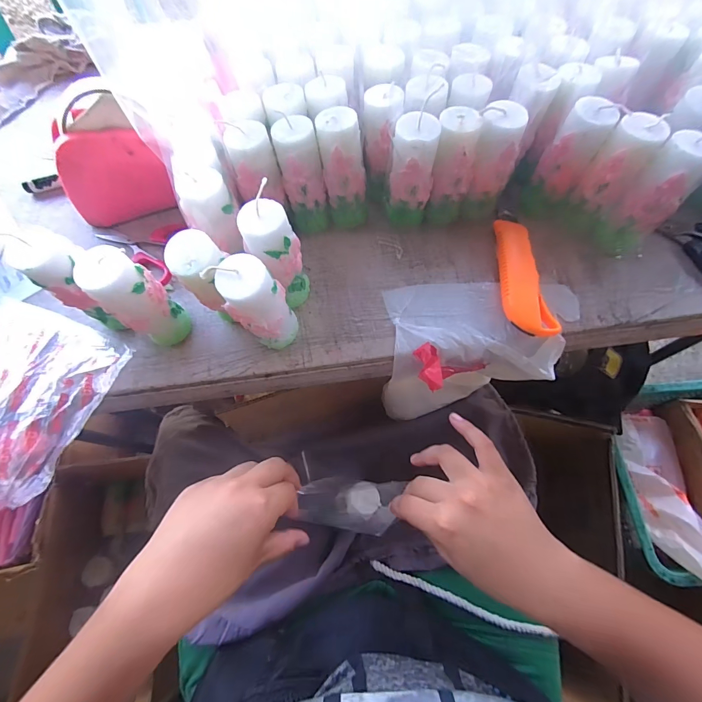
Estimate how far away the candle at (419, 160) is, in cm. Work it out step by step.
Edges: (439, 78), (416, 225)
Real span: about 14.1 cm
Span in the image = sqrt((439 - 416)^2 + (225 - 78)^2) = 149 px
Focal length: about 370 px
Depth = focal length * real span / span in the image = 370 * 14.1 / 149 = 35.0 cm
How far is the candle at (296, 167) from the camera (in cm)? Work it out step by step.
Edges: (288, 116), (315, 233)
Real span: about 11.6 cm
Span in the image = sqrt((315 - 288)^2 + (233 - 116)^2) = 120 px
Depth = focal length * real span / span in the image = 370 * 11.6 / 120 = 35.8 cm
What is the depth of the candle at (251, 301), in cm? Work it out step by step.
Edges: (222, 261), (291, 343)
Real span: about 9.0 cm
Span in the image = sqrt((291 - 222)^2 + (343 - 261)^2) = 107 px
Depth = focal length * real span / span in the image = 370 * 9.0 / 107 = 31.1 cm
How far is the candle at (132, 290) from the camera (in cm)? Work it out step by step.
Edges: (77, 255), (187, 337)
Real span: about 11.6 cm
Span in the image = sqrt((187 - 77)^2 + (337 - 255)^2) = 137 px
Depth = focal length * real span / span in the image = 370 * 11.6 / 137 = 31.3 cm
